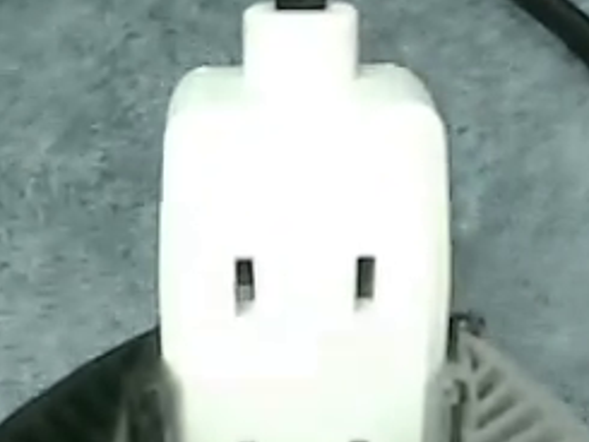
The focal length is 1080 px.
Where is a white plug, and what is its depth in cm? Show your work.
Position in the image: (306, 154)
Edges: (159, 265), (448, 265)
Apparent size = 448 - 159 = 289 px
Actual size: about 3.0 cm
Depth = focal length * actual size / apparent size = 1080 * 3.0 / 289 = 11.2 cm
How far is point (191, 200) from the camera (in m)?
0.11
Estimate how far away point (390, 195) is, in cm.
11.0
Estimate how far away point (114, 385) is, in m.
0.12
